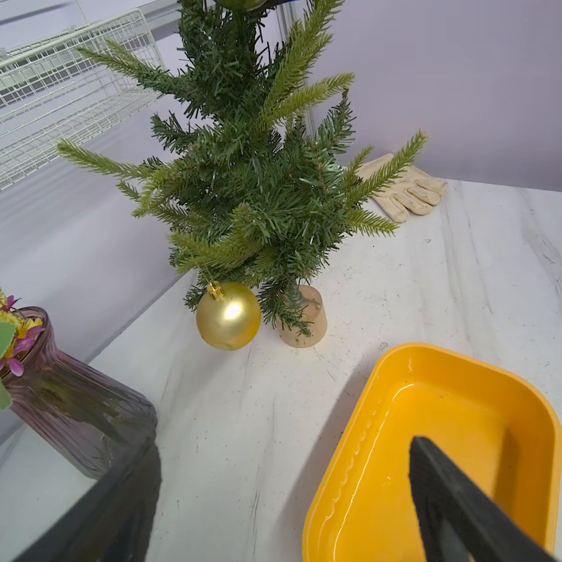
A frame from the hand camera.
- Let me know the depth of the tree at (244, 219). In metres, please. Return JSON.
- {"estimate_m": 0.256}
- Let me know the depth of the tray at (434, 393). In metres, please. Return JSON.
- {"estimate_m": 0.378}
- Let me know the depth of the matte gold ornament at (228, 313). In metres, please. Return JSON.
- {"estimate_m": 0.263}
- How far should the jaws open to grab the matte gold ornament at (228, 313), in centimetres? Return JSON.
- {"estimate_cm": 5.6}
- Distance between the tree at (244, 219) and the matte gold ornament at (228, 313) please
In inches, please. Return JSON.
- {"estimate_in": 2.9}
